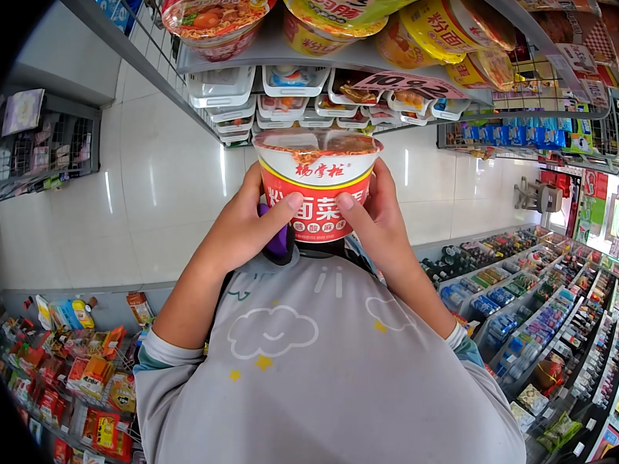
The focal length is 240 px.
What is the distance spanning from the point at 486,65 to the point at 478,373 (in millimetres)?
534

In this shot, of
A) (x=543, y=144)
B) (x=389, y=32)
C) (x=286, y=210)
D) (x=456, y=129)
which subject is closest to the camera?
(x=286, y=210)

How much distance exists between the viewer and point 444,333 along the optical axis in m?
0.299

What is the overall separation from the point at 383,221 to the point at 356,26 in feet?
0.829

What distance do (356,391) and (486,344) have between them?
4.612ft

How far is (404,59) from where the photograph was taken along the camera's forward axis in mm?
301

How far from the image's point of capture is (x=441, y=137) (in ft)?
5.029

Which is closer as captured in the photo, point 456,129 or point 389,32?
point 389,32

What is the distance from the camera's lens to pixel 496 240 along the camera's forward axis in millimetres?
1785

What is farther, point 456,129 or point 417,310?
point 456,129

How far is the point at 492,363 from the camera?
2.746ft

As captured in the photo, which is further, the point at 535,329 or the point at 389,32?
the point at 535,329

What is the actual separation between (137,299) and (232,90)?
1.245m

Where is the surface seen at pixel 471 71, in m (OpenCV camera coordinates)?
(0.309, -0.325, 0.310)

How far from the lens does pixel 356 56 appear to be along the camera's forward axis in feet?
1.061

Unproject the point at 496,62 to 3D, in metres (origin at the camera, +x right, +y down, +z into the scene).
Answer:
(0.360, -0.351, 0.274)

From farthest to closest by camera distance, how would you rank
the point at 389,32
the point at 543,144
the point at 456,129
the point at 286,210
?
the point at 456,129, the point at 543,144, the point at 389,32, the point at 286,210

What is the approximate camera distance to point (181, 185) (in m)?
1.295

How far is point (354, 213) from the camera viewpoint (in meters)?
0.236

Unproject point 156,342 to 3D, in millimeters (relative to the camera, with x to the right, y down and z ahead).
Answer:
(-217, 149, 255)

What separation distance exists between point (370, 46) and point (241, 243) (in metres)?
0.389

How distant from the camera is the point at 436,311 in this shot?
291 millimetres

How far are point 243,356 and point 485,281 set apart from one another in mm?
1637
